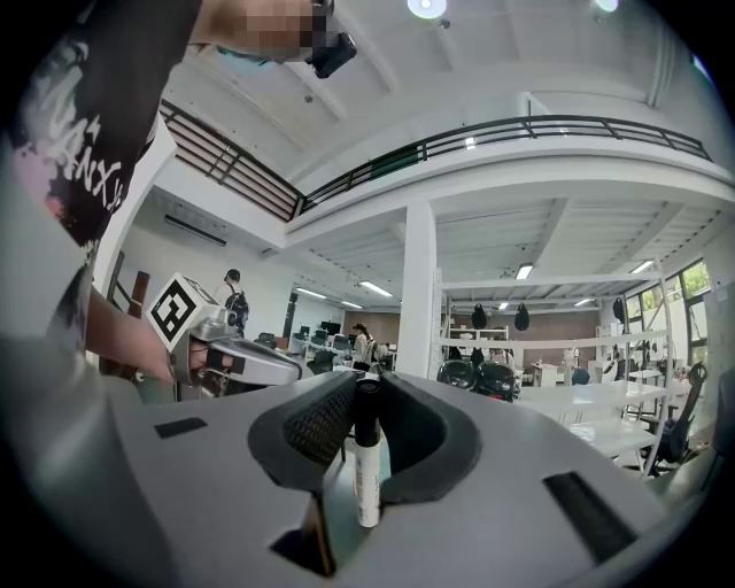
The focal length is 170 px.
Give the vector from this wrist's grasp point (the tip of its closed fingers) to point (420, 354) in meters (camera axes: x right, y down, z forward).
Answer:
(0.378, 0.378, 1.045)

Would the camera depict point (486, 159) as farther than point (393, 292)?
No

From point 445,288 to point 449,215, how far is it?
3.833ft

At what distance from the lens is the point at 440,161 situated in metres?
1.342

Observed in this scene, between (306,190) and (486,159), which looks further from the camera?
(306,190)

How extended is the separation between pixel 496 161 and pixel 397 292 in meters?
3.815

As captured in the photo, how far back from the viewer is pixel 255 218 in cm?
263.4

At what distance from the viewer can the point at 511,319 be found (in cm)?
424.2

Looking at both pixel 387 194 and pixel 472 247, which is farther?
pixel 472 247

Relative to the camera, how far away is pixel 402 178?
5.139ft

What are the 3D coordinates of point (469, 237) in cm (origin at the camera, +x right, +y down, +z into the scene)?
(143.7, -79.1, 220.6)

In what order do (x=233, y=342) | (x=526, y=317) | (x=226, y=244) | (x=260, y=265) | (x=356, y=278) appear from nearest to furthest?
(x=233, y=342) → (x=526, y=317) → (x=226, y=244) → (x=260, y=265) → (x=356, y=278)

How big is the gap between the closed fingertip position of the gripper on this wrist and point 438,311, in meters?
1.279

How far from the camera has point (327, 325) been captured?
5182 millimetres

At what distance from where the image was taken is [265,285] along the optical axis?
12.976ft

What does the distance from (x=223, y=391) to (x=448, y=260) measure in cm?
331.4

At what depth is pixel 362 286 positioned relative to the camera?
439.5cm

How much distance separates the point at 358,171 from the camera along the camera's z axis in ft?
8.462

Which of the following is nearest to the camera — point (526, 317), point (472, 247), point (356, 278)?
point (526, 317)

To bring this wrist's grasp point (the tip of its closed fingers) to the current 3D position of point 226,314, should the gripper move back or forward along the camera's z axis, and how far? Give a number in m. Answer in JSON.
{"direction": "forward", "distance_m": 0.102}

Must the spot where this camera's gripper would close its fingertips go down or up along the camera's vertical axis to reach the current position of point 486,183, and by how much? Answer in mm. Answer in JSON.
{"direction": "up", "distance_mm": 966}

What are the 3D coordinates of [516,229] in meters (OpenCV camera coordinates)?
(1.926, -0.828, 1.780)

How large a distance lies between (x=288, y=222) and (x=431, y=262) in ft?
9.145

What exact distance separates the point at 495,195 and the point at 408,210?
79.7 centimetres

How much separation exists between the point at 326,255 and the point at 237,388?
12.260 feet

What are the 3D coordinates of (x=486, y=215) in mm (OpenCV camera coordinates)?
(1407, -921, 1733)

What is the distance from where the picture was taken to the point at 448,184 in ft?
4.425
